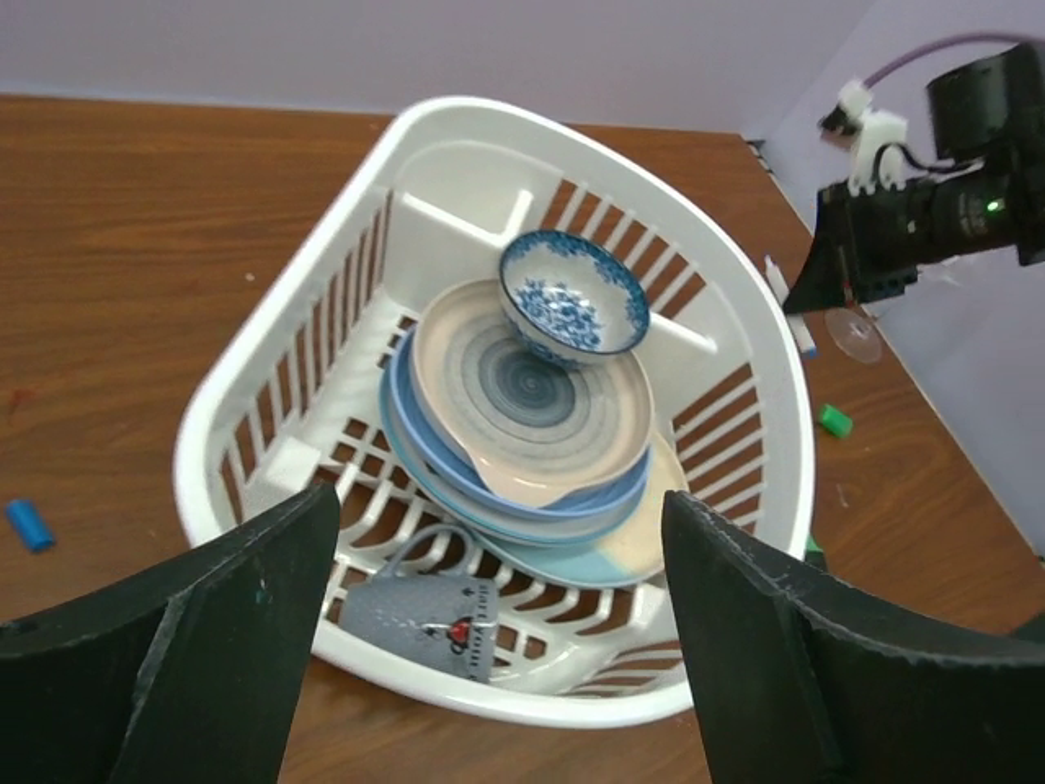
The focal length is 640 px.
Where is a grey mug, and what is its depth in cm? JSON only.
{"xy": [430, 619], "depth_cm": 35.6}
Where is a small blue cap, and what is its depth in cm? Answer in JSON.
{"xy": [23, 515], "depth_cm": 36.5}
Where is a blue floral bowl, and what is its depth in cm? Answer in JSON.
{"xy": [575, 302], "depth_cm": 51.3}
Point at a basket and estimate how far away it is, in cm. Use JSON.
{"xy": [466, 172], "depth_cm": 49.2}
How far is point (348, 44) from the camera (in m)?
0.600
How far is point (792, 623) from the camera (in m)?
0.077
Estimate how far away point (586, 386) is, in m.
0.488
